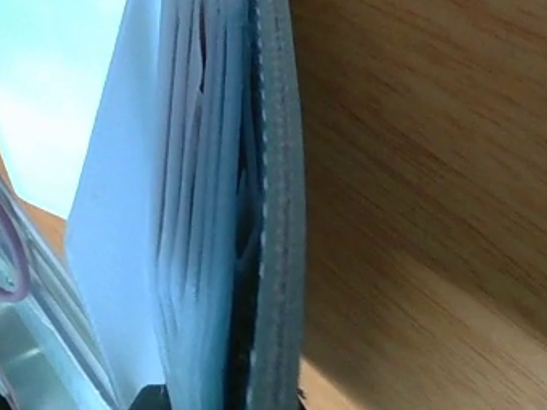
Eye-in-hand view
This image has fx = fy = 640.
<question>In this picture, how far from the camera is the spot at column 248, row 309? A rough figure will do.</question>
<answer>About 72 millimetres</answer>
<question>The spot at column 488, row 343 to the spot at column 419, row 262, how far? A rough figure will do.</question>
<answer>About 16 millimetres</answer>
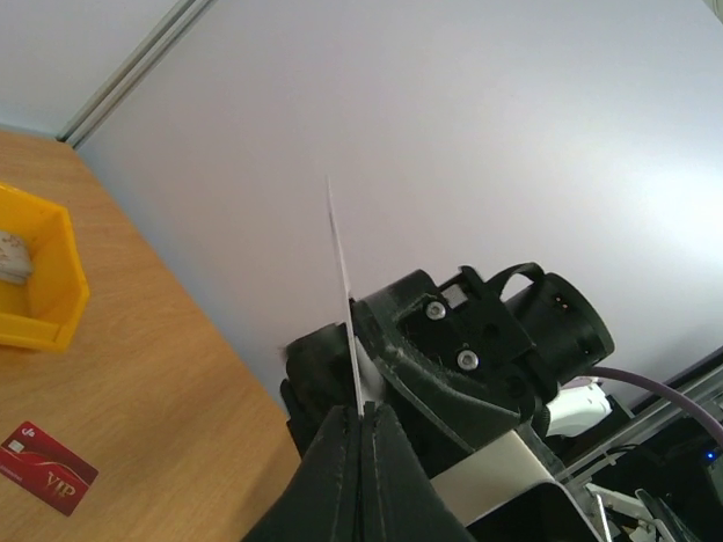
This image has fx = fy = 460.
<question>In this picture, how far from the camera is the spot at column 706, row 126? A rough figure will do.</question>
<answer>About 676 millimetres</answer>
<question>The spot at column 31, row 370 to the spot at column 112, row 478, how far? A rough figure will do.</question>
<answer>About 140 millimetres</answer>
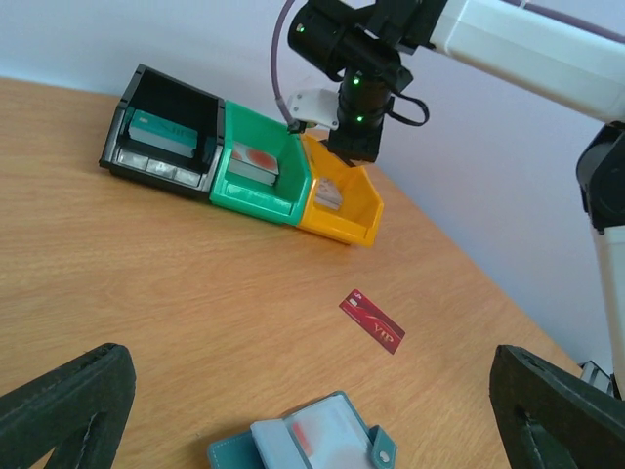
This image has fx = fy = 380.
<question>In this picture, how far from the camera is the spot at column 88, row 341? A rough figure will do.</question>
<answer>About 290 millimetres</answer>
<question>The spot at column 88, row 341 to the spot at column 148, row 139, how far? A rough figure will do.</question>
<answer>About 309 millimetres</answer>
